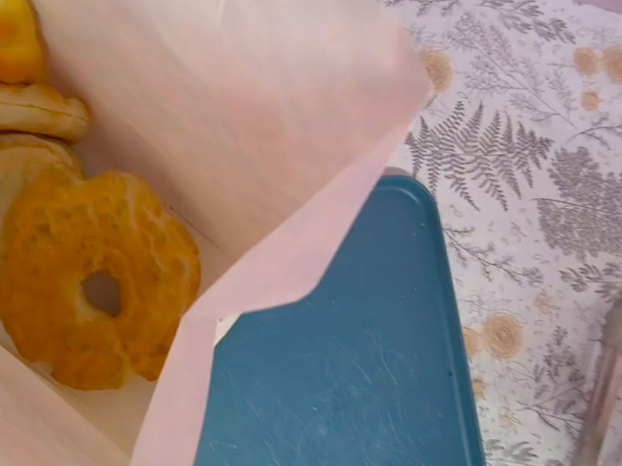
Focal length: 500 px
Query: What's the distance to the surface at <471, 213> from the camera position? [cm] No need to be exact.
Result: 49 cm.
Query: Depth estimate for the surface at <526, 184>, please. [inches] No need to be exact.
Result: 21 in.
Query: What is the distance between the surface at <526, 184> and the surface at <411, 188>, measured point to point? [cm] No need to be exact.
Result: 12 cm.
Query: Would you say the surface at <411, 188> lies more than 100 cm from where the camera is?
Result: Nope.
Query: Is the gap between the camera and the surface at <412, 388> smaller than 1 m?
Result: Yep.
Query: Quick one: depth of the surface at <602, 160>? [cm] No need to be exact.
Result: 56 cm.
